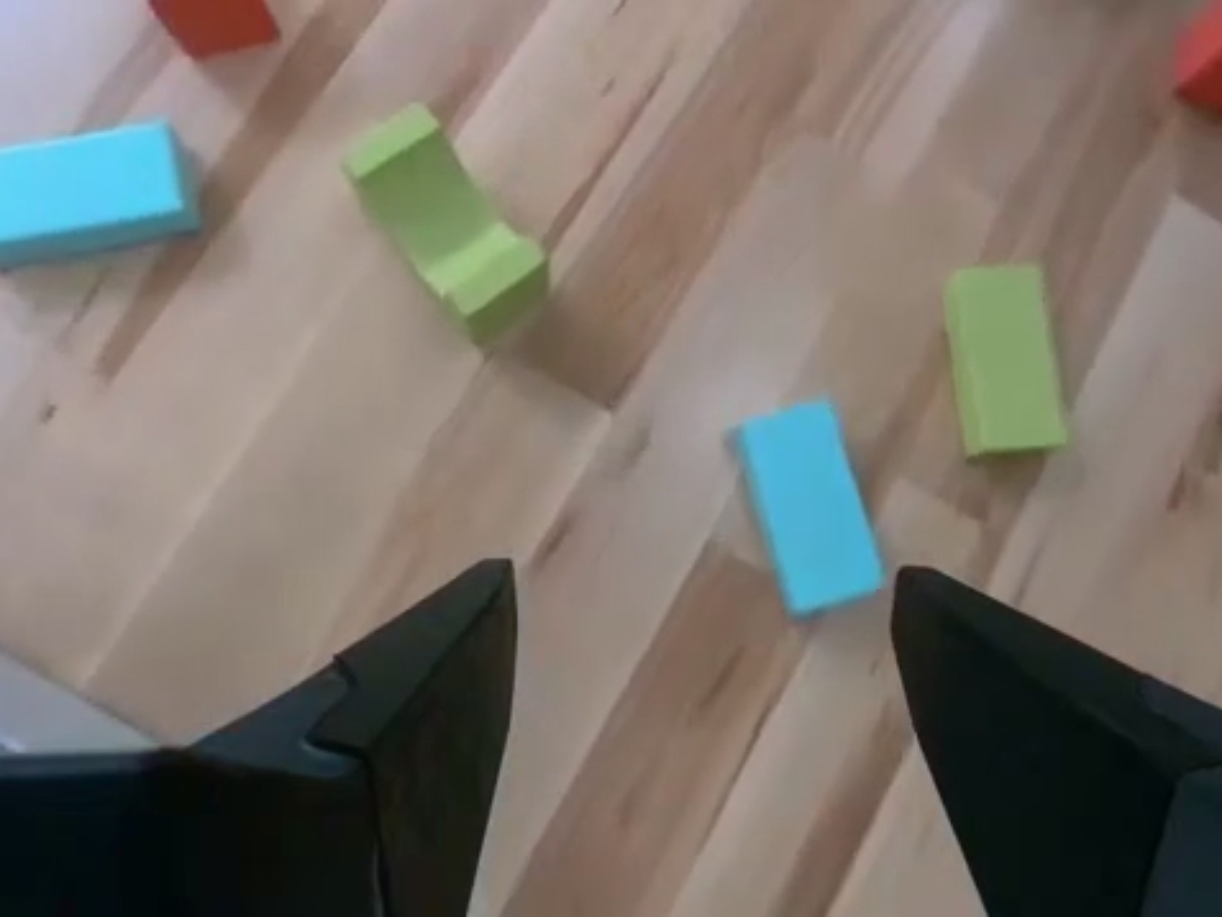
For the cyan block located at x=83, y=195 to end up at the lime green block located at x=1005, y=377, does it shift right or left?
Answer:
right
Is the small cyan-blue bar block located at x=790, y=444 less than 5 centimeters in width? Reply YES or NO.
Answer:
YES
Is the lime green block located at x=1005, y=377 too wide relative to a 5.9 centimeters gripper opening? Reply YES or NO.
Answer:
NO
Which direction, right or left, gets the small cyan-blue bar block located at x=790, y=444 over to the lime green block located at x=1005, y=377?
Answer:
right
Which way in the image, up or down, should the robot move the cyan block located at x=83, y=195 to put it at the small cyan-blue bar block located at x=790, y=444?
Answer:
down
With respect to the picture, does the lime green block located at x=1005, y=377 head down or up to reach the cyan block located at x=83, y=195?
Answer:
up
